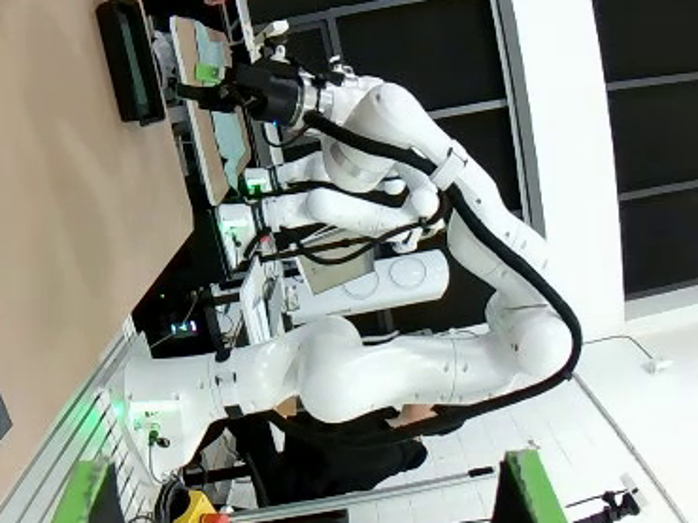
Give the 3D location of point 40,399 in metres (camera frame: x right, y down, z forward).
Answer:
(-0.249, 0.111, 0.506)

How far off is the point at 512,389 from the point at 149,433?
57.8 centimetres

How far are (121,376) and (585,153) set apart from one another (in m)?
4.393

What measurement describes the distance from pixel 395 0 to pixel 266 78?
3999 mm

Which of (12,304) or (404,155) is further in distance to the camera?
(404,155)

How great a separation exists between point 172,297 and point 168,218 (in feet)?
4.813

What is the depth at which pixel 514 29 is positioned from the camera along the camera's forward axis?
4.487 meters

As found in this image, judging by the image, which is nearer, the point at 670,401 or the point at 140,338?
the point at 140,338

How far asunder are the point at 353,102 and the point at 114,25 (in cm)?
36.9

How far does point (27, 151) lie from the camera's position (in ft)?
1.847

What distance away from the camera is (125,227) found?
2.665 ft

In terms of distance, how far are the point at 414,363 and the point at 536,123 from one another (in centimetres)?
401.6

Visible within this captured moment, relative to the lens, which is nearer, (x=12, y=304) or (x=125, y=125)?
(x=12, y=304)

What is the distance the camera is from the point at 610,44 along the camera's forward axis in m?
4.659

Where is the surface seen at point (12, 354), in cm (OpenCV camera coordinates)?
(-25.7, 7.0, 47.6)

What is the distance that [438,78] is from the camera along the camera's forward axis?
482.4 cm

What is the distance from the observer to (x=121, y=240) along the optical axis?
30.88 inches

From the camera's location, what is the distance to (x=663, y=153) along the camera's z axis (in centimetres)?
495.7

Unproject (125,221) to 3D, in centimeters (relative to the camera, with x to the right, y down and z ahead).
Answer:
(-27.7, -5.0, 81.6)

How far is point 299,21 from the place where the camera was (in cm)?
462.5

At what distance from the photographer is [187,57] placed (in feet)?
6.678

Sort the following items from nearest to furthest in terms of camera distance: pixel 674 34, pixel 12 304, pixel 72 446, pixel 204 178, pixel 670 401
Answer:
pixel 12 304
pixel 72 446
pixel 204 178
pixel 670 401
pixel 674 34

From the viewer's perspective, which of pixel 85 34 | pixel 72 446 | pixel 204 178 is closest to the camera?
pixel 85 34
